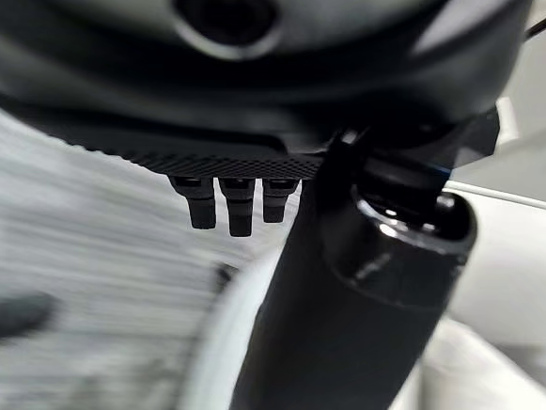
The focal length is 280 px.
Prompt: For this image, determine the depth of the spot at pixel (315, 327).
A. 1.6 in
B. 3.1 in
Response: B.

Prompt: Of the spot at pixel (192, 12) and the spot at pixel (404, 339), which lies nearer to the camera?
A. the spot at pixel (404, 339)
B. the spot at pixel (192, 12)
Response: B.

Prompt: Next, the distance between the spot at pixel (377, 328) and the spot at pixel (315, 327).
A. 0.7 in
B. 4.1 in
C. 1.2 in
D. 2.2 in
Response: A.

Prompt: From where this photo was taken, how far away is the spot at pixel (304, 256)?
A. 0.4 in
B. 1.5 in
C. 2.8 in
D. 0.8 in
Response: C.

Prompt: How far does the camera sit from the spot at pixel (438, 192)?
A. 4.1 in
B. 2.5 in
Response: B.

Prompt: Let me know the depth of the spot at pixel (460, 240).
A. 0.7 in
B. 1.6 in
C. 2.4 in
D. 1.1 in
Response: C.

Prompt: How far back from the lens is the spot at pixel (377, 328)?
A. 1.4 in
B. 2.8 in
Response: B.

Prompt: Taking depth into account, what's the distance between the spot at pixel (404, 339) and the spot at pixel (460, 240) in inches?
Response: 1.2 in

